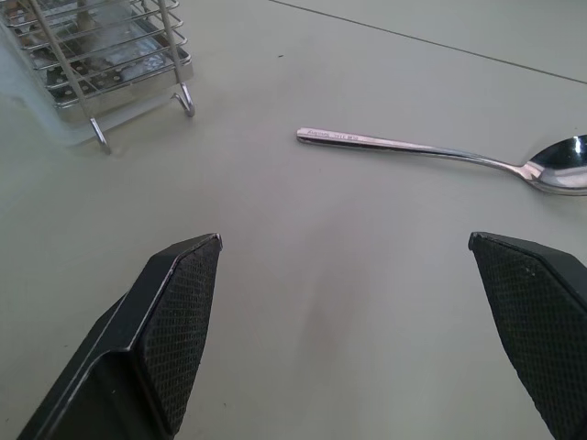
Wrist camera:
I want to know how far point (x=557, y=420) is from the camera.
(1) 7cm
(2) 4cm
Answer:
1
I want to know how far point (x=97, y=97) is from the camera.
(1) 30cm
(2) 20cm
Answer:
2
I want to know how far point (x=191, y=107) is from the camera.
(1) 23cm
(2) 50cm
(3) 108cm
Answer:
1
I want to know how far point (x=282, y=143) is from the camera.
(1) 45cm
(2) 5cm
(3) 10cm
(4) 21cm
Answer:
4
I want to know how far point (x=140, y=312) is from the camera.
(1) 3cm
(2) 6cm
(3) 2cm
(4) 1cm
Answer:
2
